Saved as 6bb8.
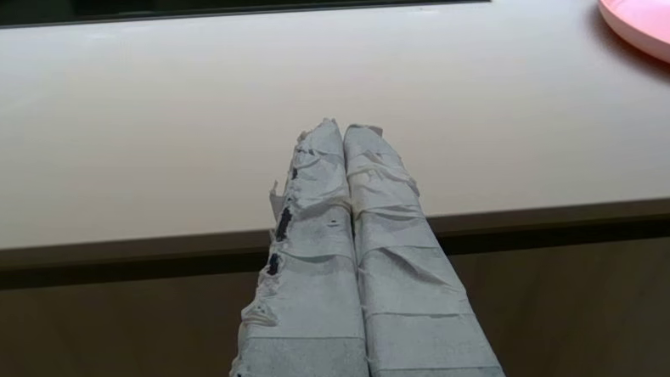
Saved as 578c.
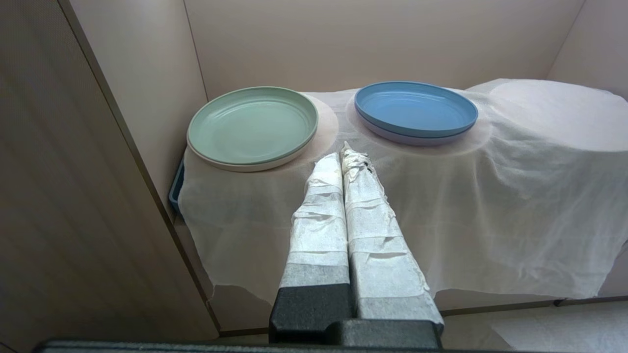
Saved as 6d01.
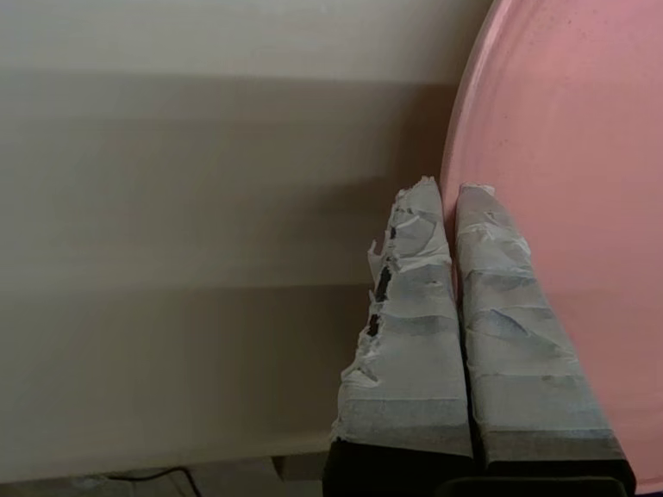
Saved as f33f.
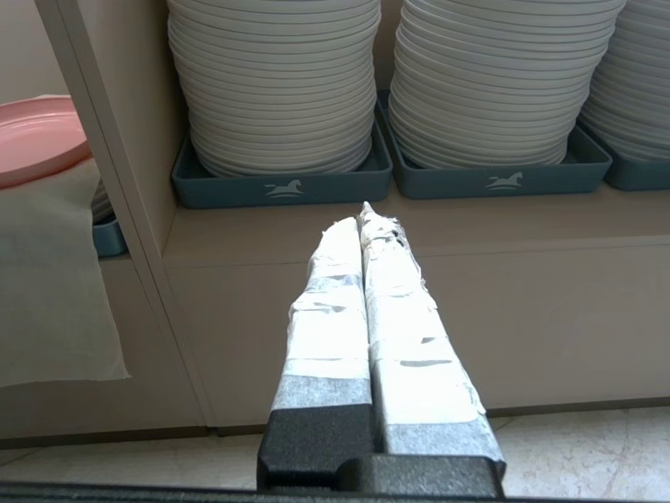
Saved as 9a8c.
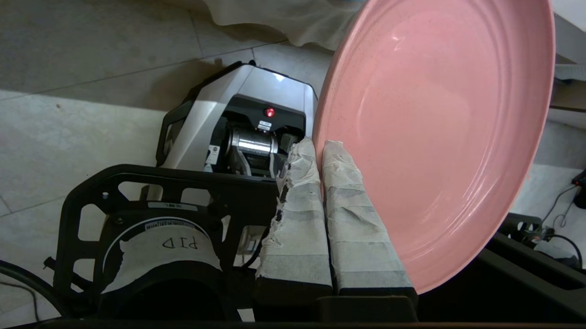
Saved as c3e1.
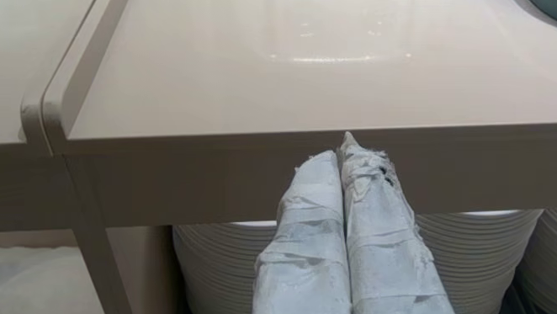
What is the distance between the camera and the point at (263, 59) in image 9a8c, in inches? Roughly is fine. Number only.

44

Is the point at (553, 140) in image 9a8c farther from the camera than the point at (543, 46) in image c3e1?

Yes.

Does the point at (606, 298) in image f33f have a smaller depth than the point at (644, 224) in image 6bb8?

No.

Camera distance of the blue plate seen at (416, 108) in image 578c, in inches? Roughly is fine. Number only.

21

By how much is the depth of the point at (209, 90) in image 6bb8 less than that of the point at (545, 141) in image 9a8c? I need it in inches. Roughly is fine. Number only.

68

